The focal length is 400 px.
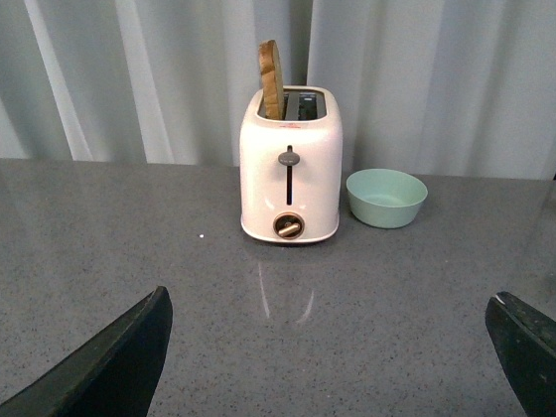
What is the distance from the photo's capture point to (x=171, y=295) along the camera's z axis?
455 mm

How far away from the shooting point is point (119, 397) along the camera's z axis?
0.076 meters

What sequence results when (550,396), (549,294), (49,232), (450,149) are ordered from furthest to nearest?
(450,149), (49,232), (549,294), (550,396)

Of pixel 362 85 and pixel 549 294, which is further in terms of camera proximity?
pixel 362 85

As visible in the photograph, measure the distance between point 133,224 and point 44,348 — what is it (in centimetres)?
23.0

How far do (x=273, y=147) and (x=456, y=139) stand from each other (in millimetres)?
421

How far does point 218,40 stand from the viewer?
2.163ft

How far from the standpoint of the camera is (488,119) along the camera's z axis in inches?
27.00

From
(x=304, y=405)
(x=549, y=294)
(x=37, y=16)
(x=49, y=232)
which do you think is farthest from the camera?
(x=37, y=16)

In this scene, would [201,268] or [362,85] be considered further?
[362,85]

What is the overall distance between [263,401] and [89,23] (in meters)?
0.642

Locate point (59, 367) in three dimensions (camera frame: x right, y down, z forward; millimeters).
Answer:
(-39, 29, 71)

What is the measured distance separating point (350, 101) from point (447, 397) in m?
0.499

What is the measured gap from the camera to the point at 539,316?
0.083 metres

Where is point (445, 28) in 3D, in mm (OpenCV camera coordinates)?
(255, -274, 599)

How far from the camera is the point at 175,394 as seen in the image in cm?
34.2

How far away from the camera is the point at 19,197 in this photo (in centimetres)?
67.0

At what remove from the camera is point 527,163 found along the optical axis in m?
0.713

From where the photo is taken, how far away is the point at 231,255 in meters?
0.519

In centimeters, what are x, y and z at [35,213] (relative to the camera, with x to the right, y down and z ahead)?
(-37.5, 0.9, 62.0)

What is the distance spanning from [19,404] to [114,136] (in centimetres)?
77.6

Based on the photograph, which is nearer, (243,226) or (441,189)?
(243,226)

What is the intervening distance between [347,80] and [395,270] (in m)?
0.342
